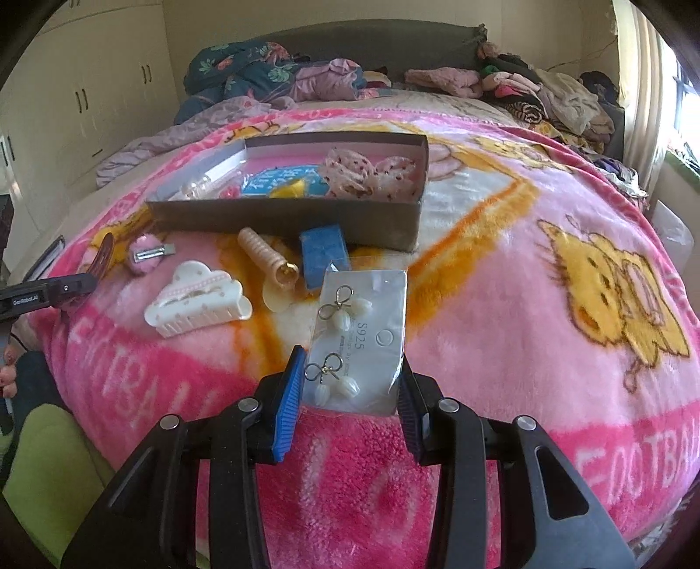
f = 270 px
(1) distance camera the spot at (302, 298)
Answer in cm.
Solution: 18 cm.
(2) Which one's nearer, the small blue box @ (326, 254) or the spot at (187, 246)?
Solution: The small blue box @ (326, 254).
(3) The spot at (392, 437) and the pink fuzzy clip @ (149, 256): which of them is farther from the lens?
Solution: The pink fuzzy clip @ (149, 256).
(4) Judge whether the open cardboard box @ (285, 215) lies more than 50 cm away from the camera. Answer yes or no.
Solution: No.
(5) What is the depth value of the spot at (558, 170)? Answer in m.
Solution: 0.34 m.
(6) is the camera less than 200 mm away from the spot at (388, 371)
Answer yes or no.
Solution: Yes.
